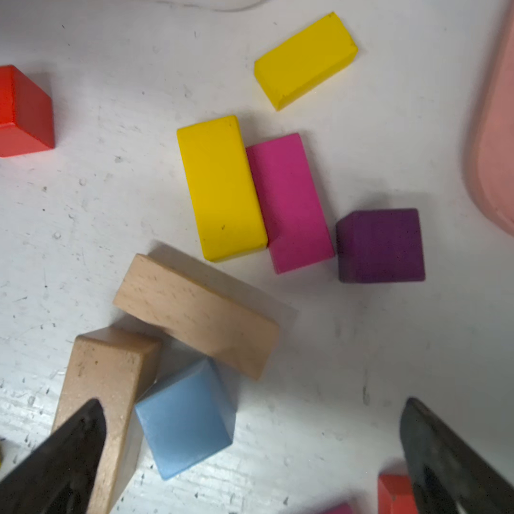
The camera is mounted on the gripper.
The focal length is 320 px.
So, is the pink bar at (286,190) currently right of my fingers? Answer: yes
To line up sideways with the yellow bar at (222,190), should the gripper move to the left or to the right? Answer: left
